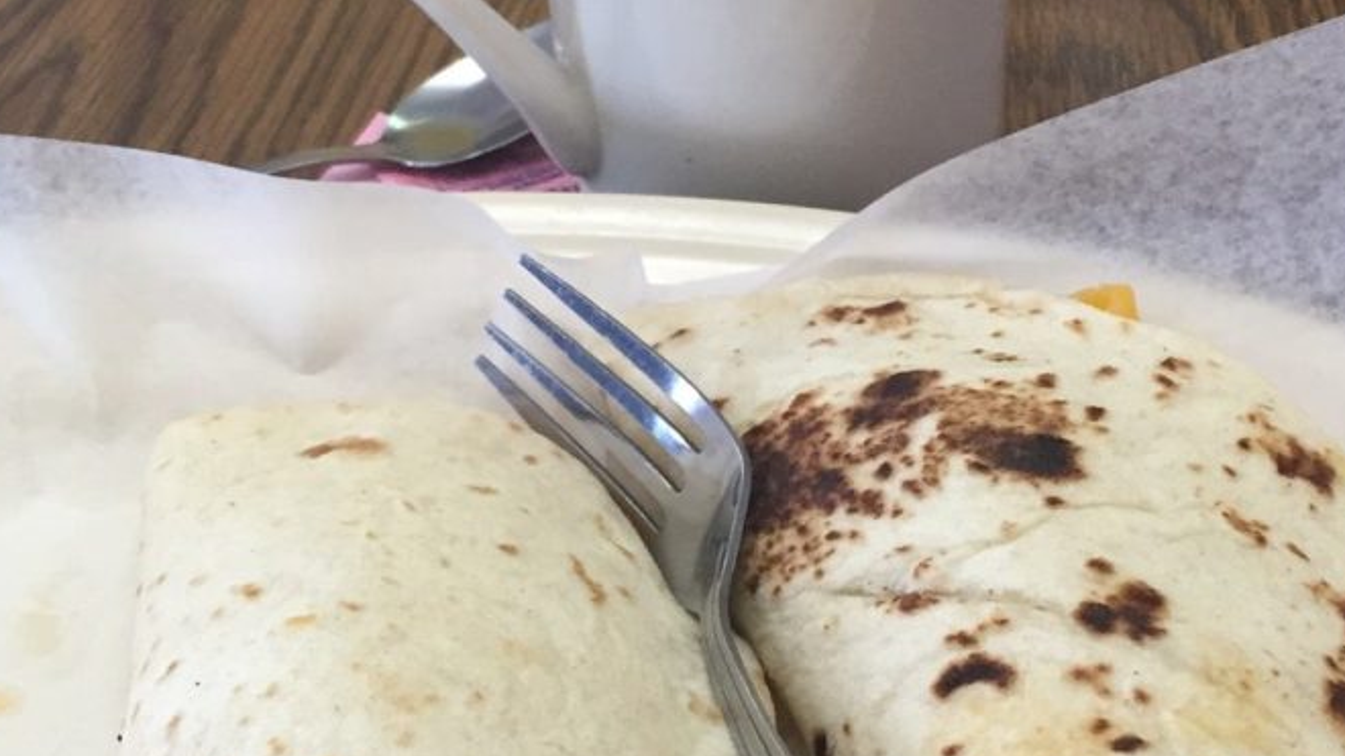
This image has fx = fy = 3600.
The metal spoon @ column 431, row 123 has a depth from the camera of 64 centimetres.
